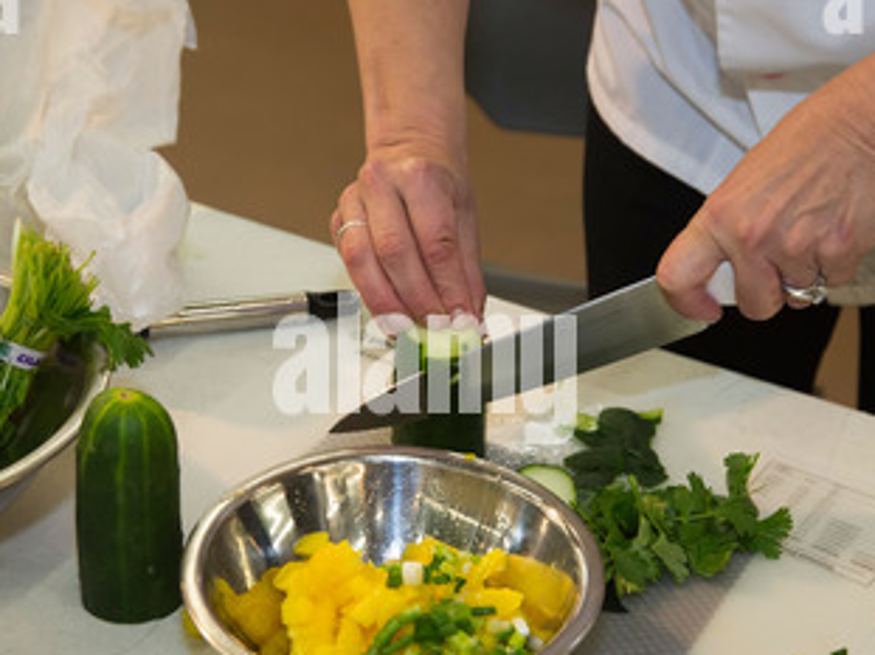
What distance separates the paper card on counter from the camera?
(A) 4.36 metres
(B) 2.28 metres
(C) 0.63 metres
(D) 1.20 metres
D
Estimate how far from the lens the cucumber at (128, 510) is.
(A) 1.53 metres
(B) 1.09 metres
B
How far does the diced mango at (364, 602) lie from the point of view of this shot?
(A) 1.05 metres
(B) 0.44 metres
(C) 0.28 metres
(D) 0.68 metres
A
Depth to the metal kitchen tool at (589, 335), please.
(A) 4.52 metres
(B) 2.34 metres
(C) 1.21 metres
C
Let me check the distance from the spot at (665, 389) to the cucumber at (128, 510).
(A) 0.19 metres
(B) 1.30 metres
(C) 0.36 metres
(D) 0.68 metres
C
